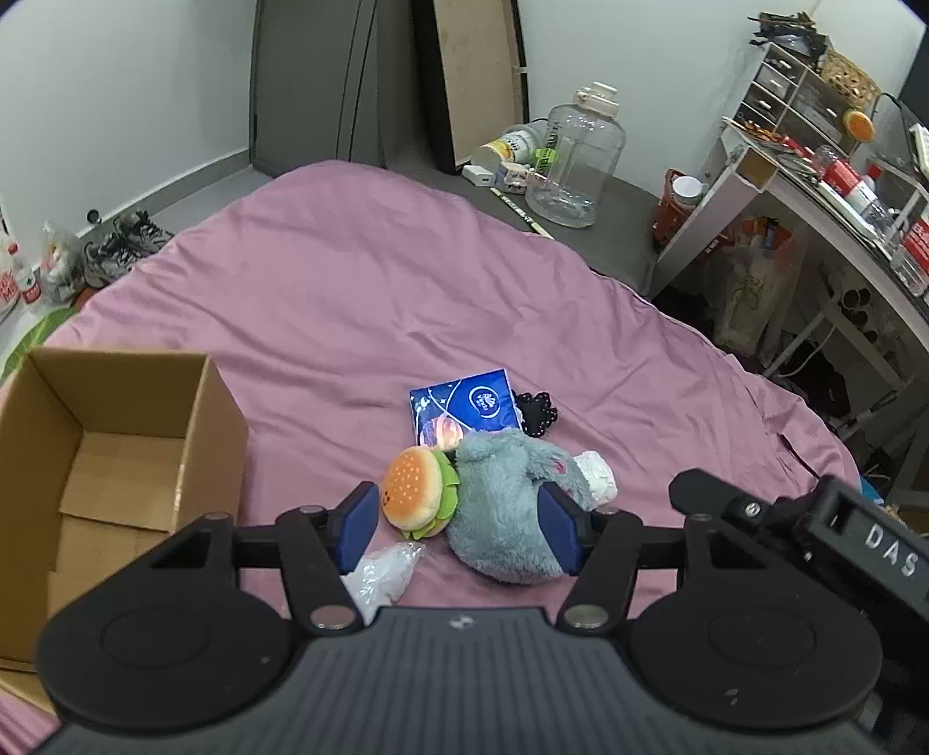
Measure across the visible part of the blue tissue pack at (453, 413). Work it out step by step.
Real size ≈ 7.4 cm
Endpoints: (413, 424), (514, 398)
Apparent size = √((514 - 413)² + (424 - 398)²) = 104 px
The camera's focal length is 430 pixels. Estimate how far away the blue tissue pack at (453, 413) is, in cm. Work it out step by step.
Depth = focal length · real size / apparent size = 430 · 7.4 / 104 = 30.6 cm
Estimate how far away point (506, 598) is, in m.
0.248
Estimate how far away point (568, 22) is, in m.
0.659
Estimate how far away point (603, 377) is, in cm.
38.9
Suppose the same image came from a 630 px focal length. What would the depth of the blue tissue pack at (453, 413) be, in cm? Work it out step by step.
Depth = focal length · real size / apparent size = 630 · 7.4 / 104 = 44.8 cm
